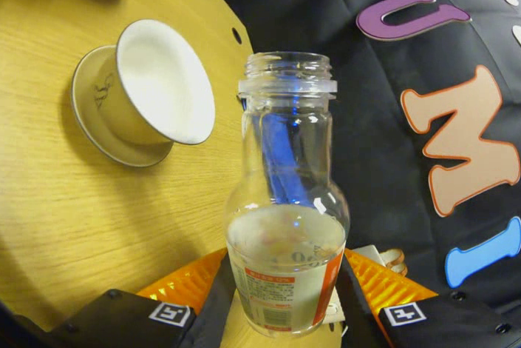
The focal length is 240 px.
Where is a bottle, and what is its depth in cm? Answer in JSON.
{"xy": [286, 220], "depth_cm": 8.9}
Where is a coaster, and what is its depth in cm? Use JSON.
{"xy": [122, 153], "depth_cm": 13.5}
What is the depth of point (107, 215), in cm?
11.7
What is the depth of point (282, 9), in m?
0.67
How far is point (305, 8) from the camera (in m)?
0.65
